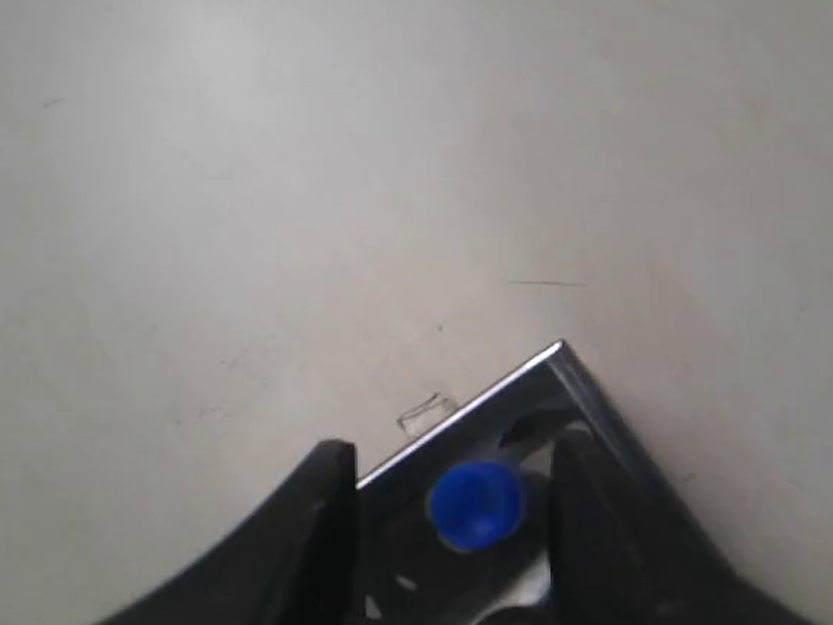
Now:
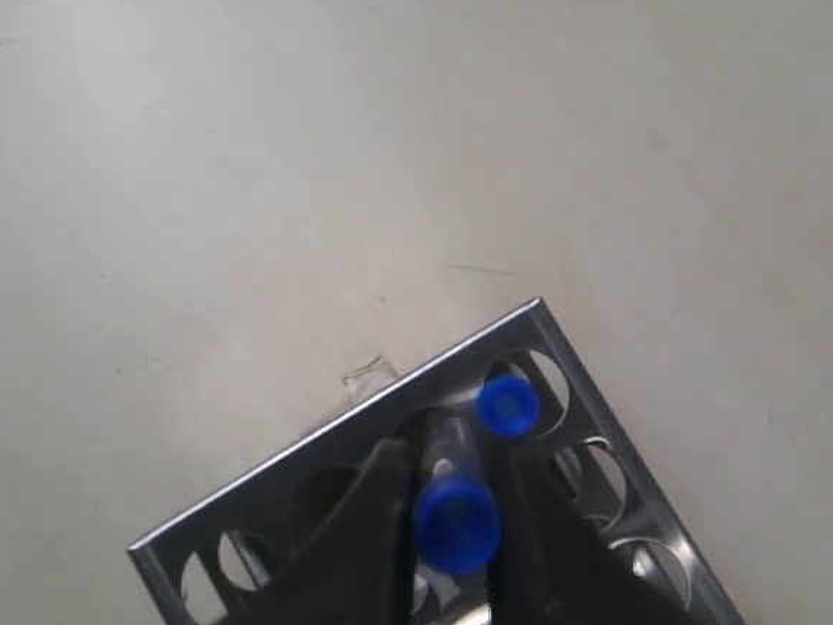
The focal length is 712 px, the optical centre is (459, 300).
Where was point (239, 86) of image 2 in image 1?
[277, 110]
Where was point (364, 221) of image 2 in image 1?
[414, 240]
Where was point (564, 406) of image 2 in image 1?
hidden
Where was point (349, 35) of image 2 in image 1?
[387, 36]
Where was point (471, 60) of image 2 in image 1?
[523, 41]
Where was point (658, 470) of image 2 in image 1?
[788, 516]
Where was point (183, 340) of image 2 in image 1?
[236, 385]
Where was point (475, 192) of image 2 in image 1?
[537, 194]
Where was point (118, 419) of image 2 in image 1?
[179, 472]
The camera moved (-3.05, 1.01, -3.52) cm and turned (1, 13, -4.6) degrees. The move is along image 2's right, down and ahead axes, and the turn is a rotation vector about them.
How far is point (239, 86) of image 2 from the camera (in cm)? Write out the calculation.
Match in image 1: (277, 110)
Lens distortion: small
Corrected for the turn = (277, 110) rotated by (-1, -13, 4.6) degrees = (110, 85)
Parallax in x = 110 - 239 = -129 px
Pixels from centre = 110 - 459 = -349 px
Depth = (focal length · move right - pixels from centre · move ahead) / parallax = (712 · (-3.05) - (-349) · (-3.52)) / (-129) = (-2171.6 - 1228.48) / (-129) = -3400.08 / (-129) = 26.4 cm
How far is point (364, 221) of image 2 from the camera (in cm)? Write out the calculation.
Match in image 1: (414, 240)
Lens distortion: small
Corrected for the turn = (414, 240) rotated by (-1, -13, 4.6) degrees = (252, 240)
Parallax in x = 252 - 364 = -112 px
Pixels from centre = 252 - 459 = -207 px
Depth = (focal length · move right - pixels from centre · move ahead) / parallax = (712 · (-3.05) - (-207) · (-3.52)) / (-112) = (-2171.6 - 728.64) / (-112) = -2900.24 / (-112) = 25.9 cm
